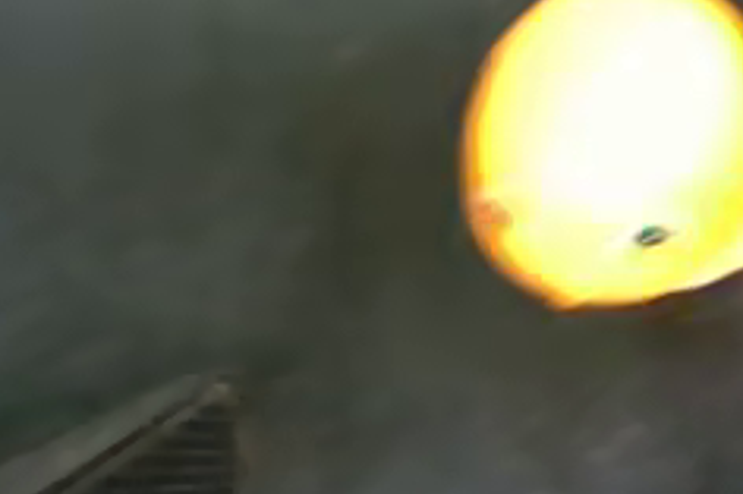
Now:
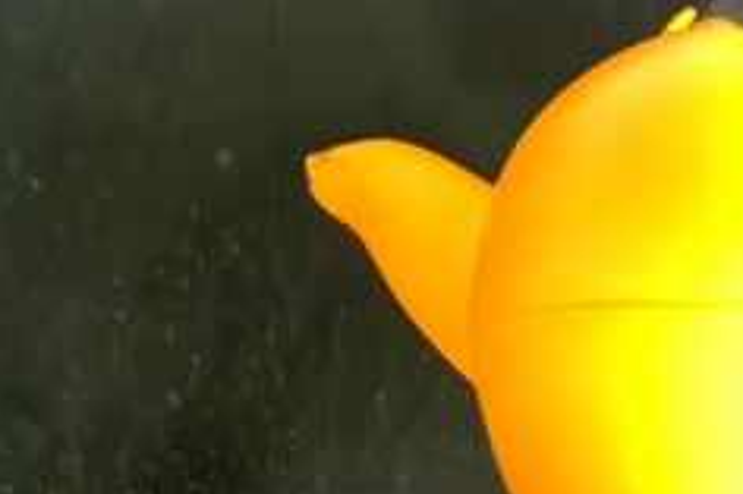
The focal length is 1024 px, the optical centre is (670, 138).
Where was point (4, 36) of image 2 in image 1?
out of view
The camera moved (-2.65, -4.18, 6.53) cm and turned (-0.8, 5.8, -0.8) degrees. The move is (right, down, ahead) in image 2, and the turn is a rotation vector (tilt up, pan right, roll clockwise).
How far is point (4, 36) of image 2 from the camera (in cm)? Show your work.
Same point in image 1: out of view, so can't triangulate
Depth: about 30.4 cm
